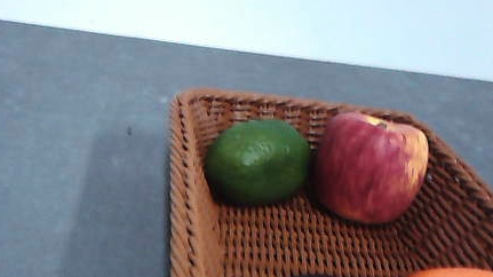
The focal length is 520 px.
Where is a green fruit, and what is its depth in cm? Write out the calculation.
Location: (256, 161)
Edges: (257, 120), (257, 204)
Span in the image = 204 - 120 = 84 px
Actual span ≈ 5.7 cm
Depth = focal length · actual span / span in the image = 520 · 5.7 / 84 = 35.3 cm
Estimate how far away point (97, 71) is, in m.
0.59
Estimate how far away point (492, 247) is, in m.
0.29
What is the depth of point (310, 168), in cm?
36.2
